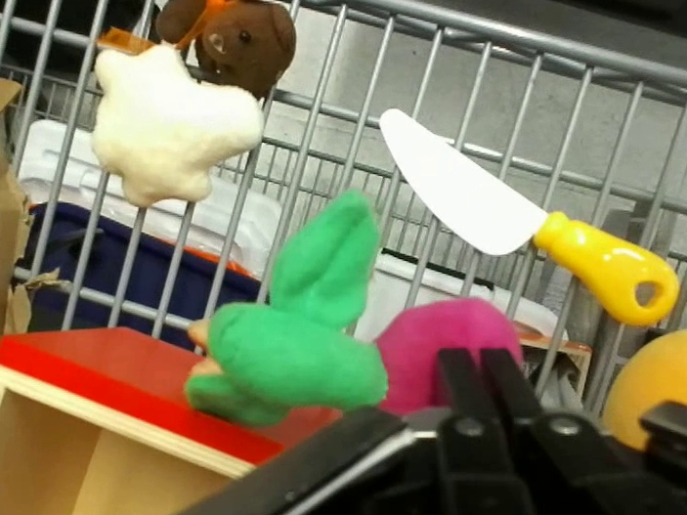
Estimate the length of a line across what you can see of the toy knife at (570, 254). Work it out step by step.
Physical size ~ 12.2 cm
Opposite edges: (390, 153), (670, 310)
Apparent size = sqrt((670 - 390)**2 + (310 - 153)**2) = 321 px
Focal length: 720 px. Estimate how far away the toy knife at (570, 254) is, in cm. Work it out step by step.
Distance from the camera = focal length * physical size / apparent size = 720 * 12.2 / 321 = 27.4 cm
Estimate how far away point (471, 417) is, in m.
0.134
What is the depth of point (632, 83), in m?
0.283
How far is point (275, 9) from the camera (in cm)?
26.8
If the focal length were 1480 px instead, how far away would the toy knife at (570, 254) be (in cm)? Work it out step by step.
Distance from the camera = focal length * physical size / apparent size = 1480 * 12.2 / 321 = 56.2 cm
